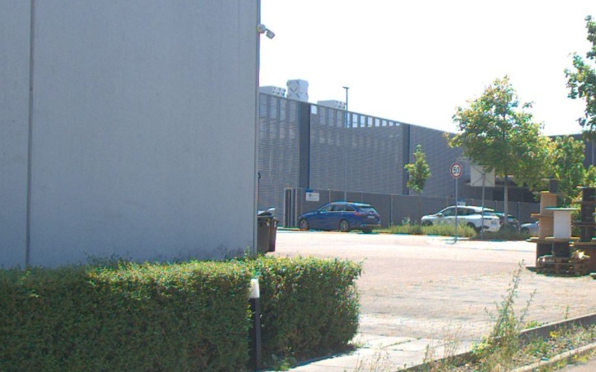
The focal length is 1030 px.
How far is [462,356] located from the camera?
9.17 meters

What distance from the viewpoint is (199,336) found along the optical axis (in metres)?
7.90

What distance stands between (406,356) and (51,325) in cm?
383

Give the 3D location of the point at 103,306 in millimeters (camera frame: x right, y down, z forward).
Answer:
(-1308, 780, 7066)

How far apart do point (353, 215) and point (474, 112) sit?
9229mm

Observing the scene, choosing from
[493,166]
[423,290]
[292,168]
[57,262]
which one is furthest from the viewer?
[292,168]

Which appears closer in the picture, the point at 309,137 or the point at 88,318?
the point at 88,318

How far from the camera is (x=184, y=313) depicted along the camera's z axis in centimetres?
780

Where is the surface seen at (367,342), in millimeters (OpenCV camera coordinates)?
(684, 1477, 10126)

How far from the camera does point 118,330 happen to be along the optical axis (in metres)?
7.14

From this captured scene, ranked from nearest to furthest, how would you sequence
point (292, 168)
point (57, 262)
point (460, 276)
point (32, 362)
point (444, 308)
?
point (32, 362) → point (57, 262) → point (444, 308) → point (460, 276) → point (292, 168)

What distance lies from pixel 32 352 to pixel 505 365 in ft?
15.2

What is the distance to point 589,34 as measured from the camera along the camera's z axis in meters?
35.5

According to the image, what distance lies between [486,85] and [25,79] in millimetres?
38417

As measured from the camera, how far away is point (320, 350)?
977cm

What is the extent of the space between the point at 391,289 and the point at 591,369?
783cm

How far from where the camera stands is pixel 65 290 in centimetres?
673

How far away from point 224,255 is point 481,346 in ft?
8.67

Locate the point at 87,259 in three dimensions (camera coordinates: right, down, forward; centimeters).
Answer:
(-173, 58, 864)

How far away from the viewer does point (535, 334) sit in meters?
11.1

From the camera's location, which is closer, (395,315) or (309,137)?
(395,315)

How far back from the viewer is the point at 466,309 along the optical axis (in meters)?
14.3

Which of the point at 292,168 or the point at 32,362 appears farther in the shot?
the point at 292,168
